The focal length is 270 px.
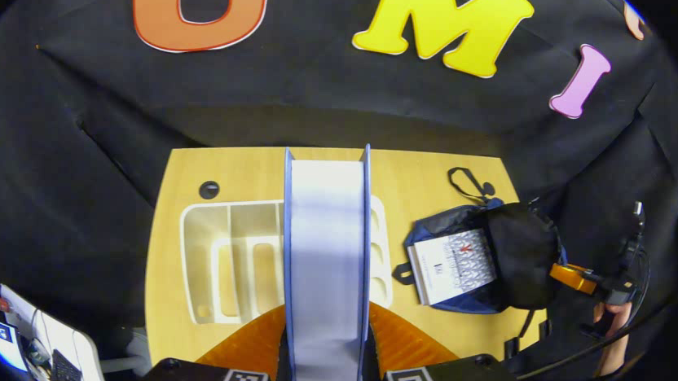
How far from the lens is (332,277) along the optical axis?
0.386 feet

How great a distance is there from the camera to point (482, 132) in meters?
0.653

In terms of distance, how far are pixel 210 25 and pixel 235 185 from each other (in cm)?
42.8

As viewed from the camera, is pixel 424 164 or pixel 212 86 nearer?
pixel 212 86

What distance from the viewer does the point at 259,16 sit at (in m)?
0.313

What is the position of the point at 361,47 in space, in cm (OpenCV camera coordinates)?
(4.2, -29.2, 39.8)

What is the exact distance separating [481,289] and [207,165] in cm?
78.3

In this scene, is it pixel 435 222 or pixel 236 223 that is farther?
pixel 435 222

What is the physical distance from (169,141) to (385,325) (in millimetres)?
701

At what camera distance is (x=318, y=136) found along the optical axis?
64.3cm

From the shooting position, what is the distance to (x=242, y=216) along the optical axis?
0.431 metres

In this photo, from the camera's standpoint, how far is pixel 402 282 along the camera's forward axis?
0.546 metres

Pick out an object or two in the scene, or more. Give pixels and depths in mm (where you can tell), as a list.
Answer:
- wooden desk (169, 242): 495 mm
- book (327, 282): 117 mm
- white bookshelf (226, 259)

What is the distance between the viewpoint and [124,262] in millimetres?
661

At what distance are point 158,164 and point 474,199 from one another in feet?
3.138

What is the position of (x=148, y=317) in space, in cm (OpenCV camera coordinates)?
(-41.8, 31.6, 38.7)

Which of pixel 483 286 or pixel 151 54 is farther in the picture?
pixel 483 286

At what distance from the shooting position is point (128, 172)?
0.610 metres
